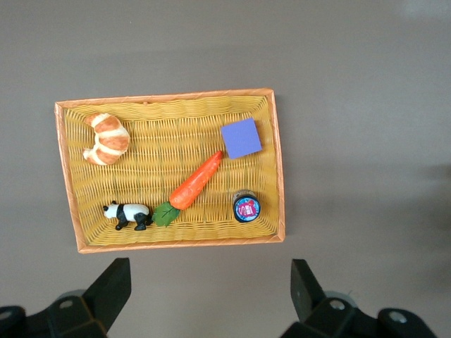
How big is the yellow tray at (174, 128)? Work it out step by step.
Actual size: about 39.8 cm
Edges: (65, 178), (281, 164)
Size in pixels = sqrt((281 - 65)^2 + (178 - 164)^2) = 216 px
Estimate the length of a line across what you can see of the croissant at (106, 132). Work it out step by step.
Actual size: about 9.5 cm
Edges: (106, 164), (107, 113)
Size in pixels = sqrt((107 - 106)^2 + (164 - 113)^2) = 51 px
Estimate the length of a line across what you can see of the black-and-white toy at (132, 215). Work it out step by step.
Actual size: about 9.1 cm
Edges: (104, 215), (150, 216)
Size in pixels = sqrt((150 - 104)^2 + (216 - 215)^2) = 46 px
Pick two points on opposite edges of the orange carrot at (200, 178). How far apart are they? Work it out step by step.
Actual size: about 13.1 cm
Edges: (173, 206), (221, 158)
Size in pixels = sqrt((221 - 173)^2 + (206 - 158)^2) = 68 px
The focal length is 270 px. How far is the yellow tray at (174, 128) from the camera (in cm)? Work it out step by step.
Depth = focal length * actual size / size in pixels = 270 * 39.8 / 216 = 49.8 cm
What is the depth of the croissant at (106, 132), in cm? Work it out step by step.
Depth = focal length * actual size / size in pixels = 270 * 9.5 / 51 = 50.3 cm
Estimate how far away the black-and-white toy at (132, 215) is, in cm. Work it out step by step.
Depth = focal length * actual size / size in pixels = 270 * 9.1 / 46 = 53.4 cm
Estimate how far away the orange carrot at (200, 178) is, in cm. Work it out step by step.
Depth = focal length * actual size / size in pixels = 270 * 13.1 / 68 = 52.0 cm
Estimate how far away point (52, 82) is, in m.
0.539
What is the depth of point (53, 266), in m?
0.580
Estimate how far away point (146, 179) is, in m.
0.557
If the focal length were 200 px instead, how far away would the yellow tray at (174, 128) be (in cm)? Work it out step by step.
Depth = focal length * actual size / size in pixels = 200 * 39.8 / 216 = 36.9 cm
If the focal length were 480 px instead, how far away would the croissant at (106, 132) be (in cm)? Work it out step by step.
Depth = focal length * actual size / size in pixels = 480 * 9.5 / 51 = 89.4 cm
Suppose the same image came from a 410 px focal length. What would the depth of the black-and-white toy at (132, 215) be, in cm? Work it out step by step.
Depth = focal length * actual size / size in pixels = 410 * 9.1 / 46 = 81.1 cm
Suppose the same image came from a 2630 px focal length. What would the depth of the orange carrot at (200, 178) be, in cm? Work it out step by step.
Depth = focal length * actual size / size in pixels = 2630 * 13.1 / 68 = 506.7 cm
